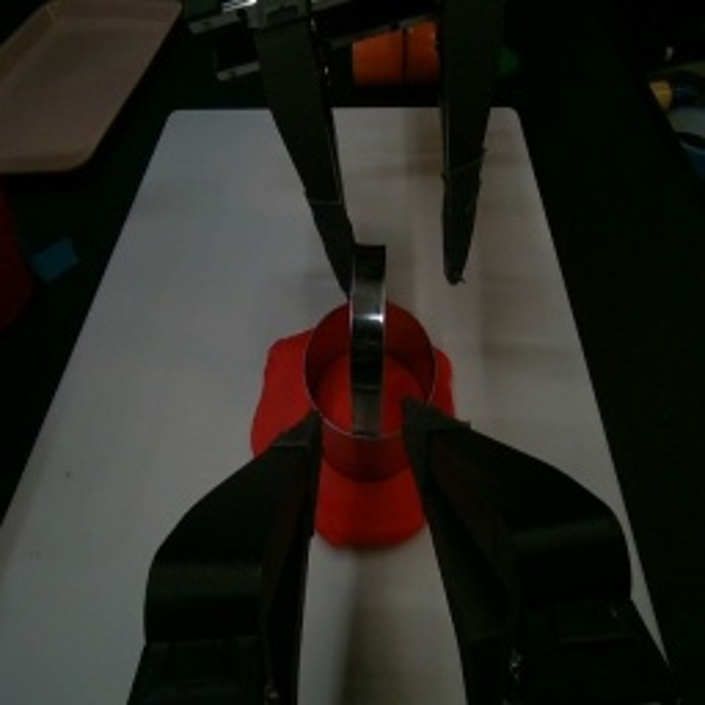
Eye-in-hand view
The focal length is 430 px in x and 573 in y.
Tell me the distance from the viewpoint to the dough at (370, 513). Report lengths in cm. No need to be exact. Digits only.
16

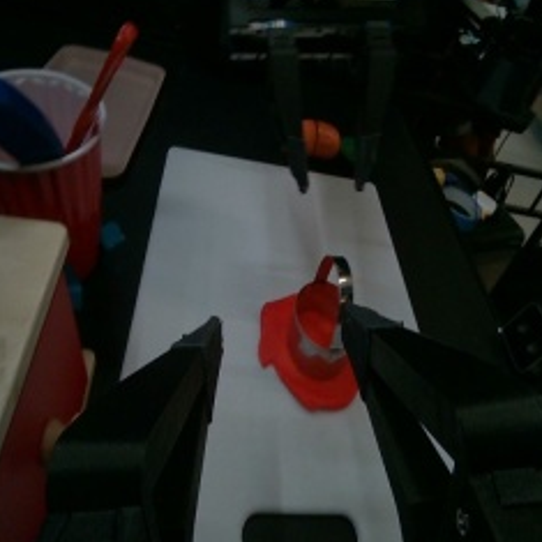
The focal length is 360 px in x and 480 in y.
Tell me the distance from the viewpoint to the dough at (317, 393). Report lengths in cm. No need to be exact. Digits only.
28

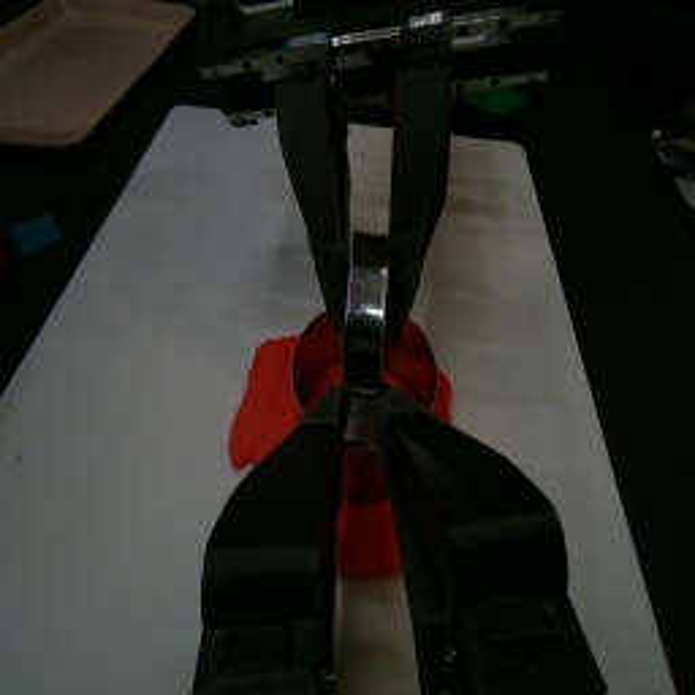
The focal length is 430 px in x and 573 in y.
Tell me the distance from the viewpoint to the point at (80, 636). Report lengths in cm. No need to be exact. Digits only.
12

